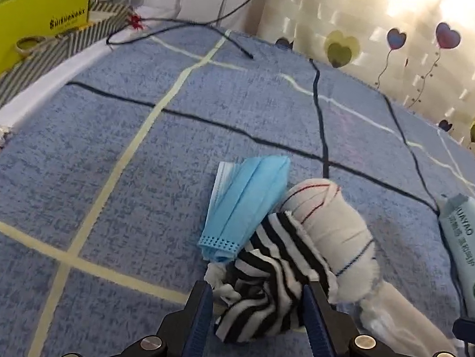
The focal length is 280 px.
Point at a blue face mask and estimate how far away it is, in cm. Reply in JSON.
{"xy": [247, 190], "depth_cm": 16.4}
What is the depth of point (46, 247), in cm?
13.1
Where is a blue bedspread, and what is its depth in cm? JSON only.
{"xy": [70, 248], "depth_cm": 13.7}
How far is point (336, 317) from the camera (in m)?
0.092
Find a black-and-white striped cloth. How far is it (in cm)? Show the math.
Location: (268, 275)
Edge pixels: (218, 318), (316, 248)
Apparent size = √((316 - 218)² + (318 - 248)²) = 120 px
Physical size ≈ 6.2 cm
Depth = focal length · physical size / apparent size = 280 · 6.2 / 120 = 14.5 cm
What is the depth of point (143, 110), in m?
0.224
